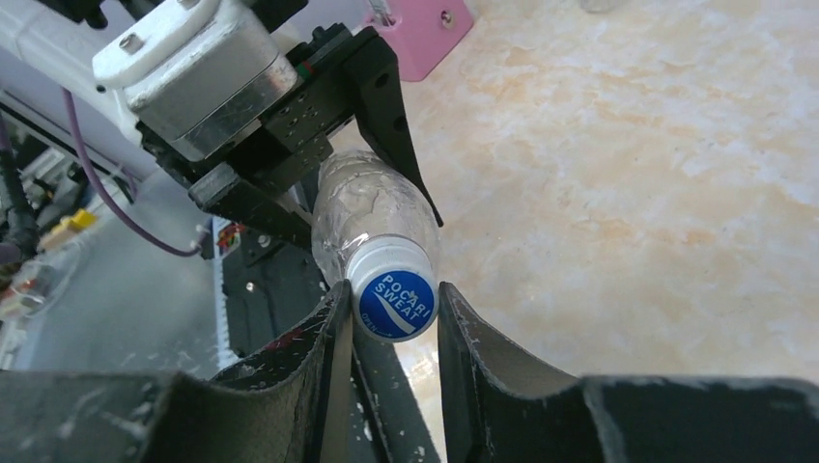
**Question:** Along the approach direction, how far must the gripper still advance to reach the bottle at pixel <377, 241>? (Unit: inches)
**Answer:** 0.4 in.

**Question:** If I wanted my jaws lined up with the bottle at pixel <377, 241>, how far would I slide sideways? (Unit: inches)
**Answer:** 0.3 in to the left.

